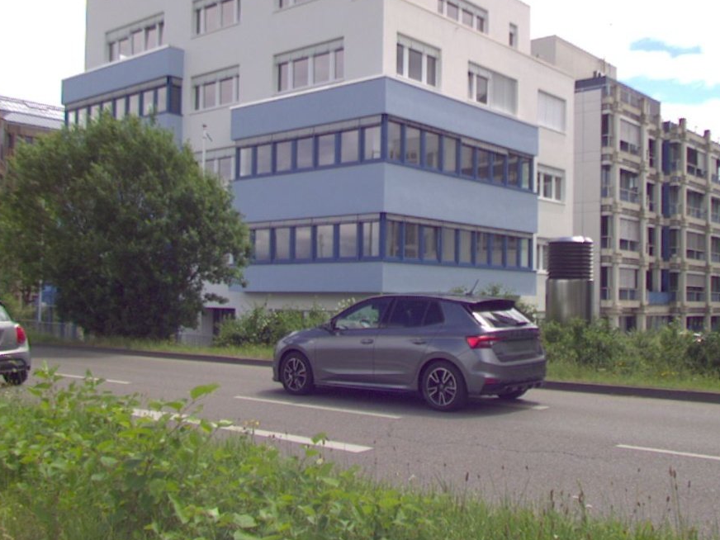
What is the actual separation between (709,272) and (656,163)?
11.9m

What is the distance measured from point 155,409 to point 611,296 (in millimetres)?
51368

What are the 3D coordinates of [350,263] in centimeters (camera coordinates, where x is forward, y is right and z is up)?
(3173, -37, 22)

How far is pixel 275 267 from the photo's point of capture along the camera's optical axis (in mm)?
34576

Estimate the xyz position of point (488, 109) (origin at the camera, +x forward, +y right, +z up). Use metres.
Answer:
(37.83, 5.92, 7.17)

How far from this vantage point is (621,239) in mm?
58886

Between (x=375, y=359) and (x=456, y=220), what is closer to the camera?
(x=375, y=359)

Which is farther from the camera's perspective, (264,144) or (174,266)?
(264,144)

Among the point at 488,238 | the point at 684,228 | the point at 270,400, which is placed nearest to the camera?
the point at 270,400

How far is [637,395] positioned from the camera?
36.7ft

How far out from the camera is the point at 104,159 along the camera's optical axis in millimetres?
21302

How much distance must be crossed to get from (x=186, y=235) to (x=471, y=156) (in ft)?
53.3

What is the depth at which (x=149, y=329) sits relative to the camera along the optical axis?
22041 mm

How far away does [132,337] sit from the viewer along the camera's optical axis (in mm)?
21772

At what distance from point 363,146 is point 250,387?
65.4 ft

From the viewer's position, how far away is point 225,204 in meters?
22.2

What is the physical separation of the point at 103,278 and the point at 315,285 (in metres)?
13.7

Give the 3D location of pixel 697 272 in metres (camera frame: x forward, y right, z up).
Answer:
(72.37, 29.91, -0.24)

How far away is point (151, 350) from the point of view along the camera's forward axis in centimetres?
1918

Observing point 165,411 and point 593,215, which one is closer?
point 165,411

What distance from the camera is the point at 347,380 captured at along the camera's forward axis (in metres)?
10.9

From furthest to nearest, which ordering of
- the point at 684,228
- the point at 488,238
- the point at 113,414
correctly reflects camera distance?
1. the point at 684,228
2. the point at 488,238
3. the point at 113,414

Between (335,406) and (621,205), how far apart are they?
52.2 metres
